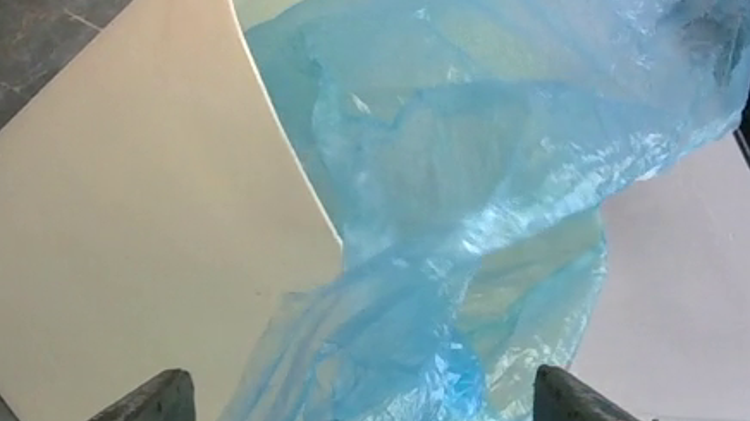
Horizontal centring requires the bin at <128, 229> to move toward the right.
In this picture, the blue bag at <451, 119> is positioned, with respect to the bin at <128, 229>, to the right.
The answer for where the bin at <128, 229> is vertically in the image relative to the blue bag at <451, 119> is down.
